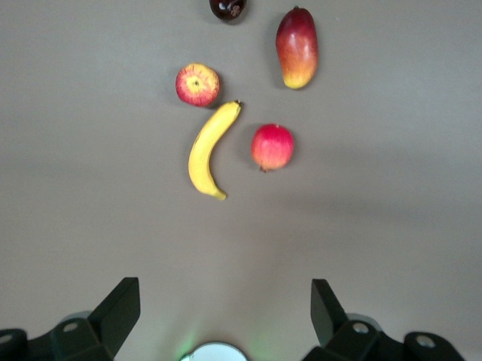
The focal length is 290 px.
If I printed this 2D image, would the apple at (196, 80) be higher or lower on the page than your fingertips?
higher
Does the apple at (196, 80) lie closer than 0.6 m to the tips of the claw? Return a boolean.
true
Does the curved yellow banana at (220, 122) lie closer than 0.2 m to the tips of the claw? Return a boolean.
false
